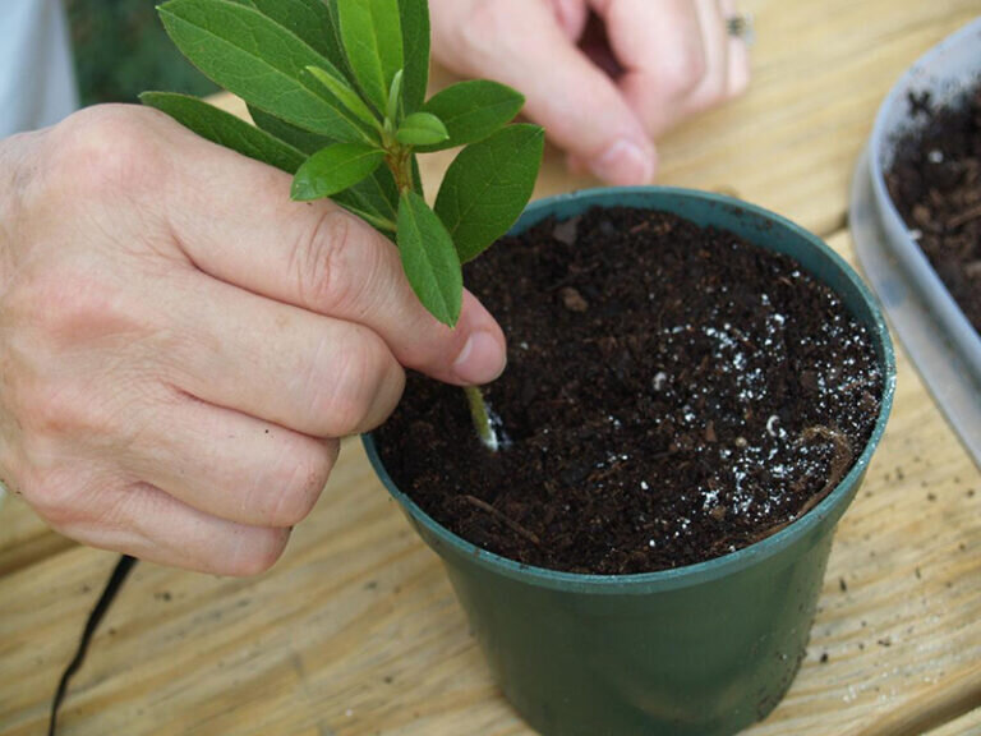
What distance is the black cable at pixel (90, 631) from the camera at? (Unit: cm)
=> 57.1 cm
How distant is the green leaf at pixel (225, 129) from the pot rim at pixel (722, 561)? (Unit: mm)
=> 183 mm
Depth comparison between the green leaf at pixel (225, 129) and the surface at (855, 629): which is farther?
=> the surface at (855, 629)
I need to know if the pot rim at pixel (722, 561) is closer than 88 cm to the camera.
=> yep
